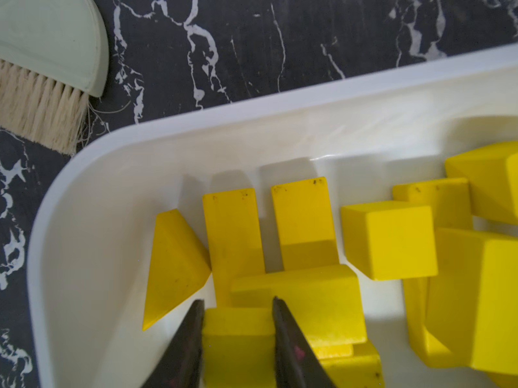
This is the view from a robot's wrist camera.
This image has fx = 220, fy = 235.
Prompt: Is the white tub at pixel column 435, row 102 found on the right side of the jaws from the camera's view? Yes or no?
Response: yes

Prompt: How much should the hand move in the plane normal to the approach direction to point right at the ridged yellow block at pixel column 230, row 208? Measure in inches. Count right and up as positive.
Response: -0.2, 1.0

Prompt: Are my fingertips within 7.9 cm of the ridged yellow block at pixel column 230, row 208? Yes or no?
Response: yes

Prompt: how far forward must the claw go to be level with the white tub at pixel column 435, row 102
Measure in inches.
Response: 0.7

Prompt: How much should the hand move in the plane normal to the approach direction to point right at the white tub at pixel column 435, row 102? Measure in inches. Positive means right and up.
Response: 2.7, 3.1

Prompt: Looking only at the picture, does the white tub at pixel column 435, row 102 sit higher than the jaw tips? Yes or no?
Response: yes

